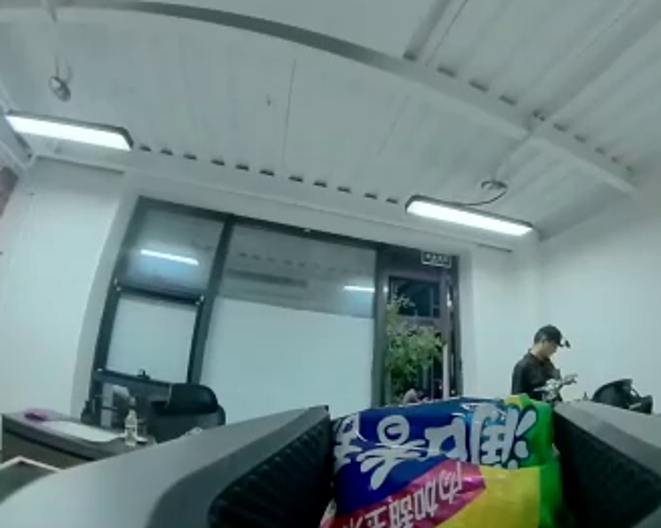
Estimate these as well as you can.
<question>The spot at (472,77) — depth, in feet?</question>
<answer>Around 5.2 feet.</answer>
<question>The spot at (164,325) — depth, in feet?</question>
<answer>Around 8.9 feet.</answer>
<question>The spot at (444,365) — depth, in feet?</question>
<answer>Around 10.1 feet.</answer>
